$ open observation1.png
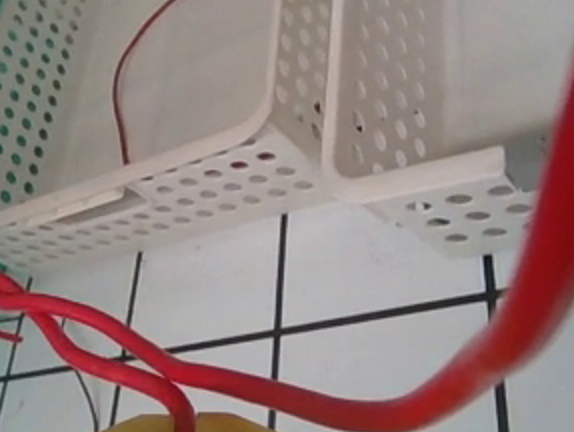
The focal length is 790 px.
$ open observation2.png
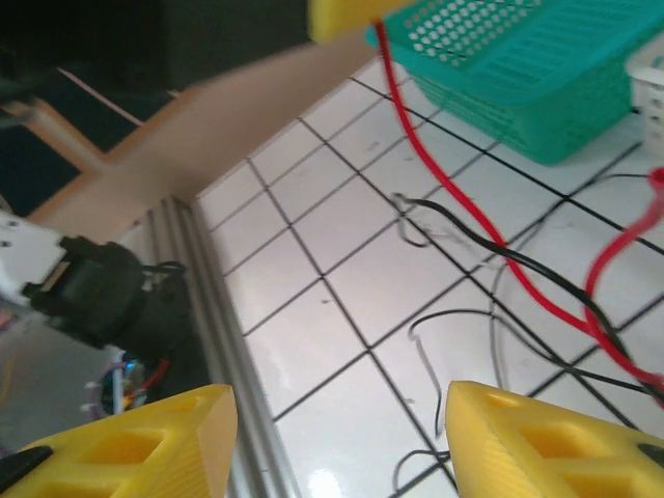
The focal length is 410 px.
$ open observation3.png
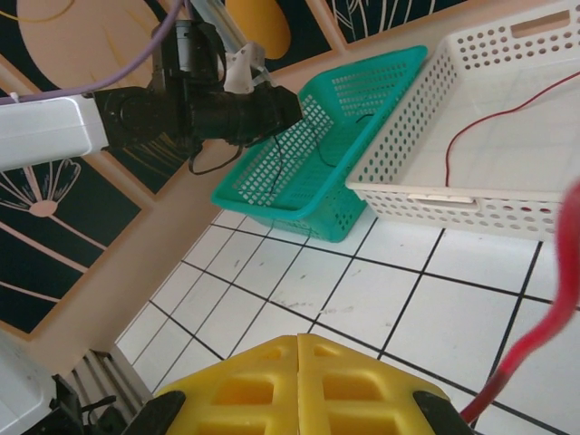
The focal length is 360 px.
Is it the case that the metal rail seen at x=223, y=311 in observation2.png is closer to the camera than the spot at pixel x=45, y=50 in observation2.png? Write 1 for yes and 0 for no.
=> 0
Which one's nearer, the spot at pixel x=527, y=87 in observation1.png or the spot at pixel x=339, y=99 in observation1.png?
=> The nearer one is the spot at pixel x=339, y=99 in observation1.png.
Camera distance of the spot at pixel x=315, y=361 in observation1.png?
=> The depth is 0.353 metres.
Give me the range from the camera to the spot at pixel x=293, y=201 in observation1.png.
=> The camera is 0.386 metres from the spot at pixel x=293, y=201 in observation1.png.
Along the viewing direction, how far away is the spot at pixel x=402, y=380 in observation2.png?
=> The spot at pixel x=402, y=380 in observation2.png sits about 0.303 metres away.
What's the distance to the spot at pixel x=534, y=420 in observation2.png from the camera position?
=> Roughly 0.071 metres.
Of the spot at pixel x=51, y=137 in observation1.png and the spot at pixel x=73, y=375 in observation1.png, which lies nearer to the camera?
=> It looks like the spot at pixel x=73, y=375 in observation1.png is nearer.
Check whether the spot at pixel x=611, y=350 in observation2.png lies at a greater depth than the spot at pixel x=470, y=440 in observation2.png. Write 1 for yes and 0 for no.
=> 1
